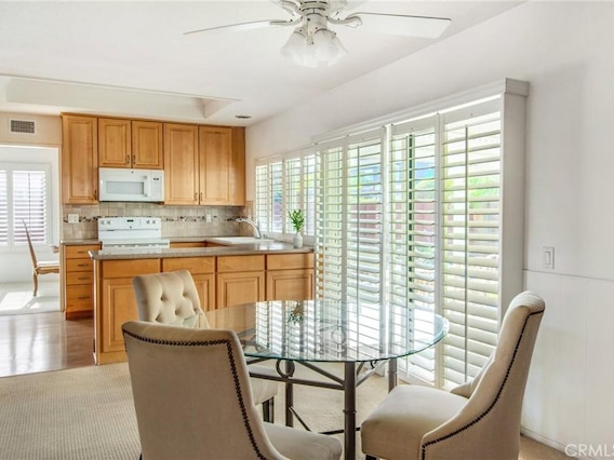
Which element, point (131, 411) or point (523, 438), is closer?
point (523, 438)

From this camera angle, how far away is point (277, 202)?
584 cm

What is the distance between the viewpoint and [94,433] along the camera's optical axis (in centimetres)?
276

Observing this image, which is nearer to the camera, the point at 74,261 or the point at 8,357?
the point at 8,357

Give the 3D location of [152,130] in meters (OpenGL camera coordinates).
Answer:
(-1.96, 1.27, -6.30)

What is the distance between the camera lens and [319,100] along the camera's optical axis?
4.76 meters

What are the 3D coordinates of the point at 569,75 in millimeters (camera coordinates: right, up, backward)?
(1296, 767, -2394)

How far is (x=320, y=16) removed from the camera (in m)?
1.96

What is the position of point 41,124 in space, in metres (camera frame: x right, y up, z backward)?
(-3.20, 1.27, -6.02)

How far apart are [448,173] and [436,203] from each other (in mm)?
204

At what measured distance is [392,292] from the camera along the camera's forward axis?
3.56 m

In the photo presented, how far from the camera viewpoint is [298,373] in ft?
12.3

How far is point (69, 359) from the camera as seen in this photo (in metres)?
4.12

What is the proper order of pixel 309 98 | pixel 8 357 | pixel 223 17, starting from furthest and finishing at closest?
pixel 309 98
pixel 8 357
pixel 223 17

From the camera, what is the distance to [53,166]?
8.32 metres

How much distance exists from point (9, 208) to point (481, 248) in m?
7.85

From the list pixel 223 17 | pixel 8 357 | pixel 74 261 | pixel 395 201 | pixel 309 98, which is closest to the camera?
pixel 223 17

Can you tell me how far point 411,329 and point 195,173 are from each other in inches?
193

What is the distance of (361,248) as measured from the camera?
3.88 meters

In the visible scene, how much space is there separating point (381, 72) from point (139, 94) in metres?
3.27

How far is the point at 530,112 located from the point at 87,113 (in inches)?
200

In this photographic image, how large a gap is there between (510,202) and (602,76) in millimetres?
723

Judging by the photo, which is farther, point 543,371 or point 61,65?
point 61,65
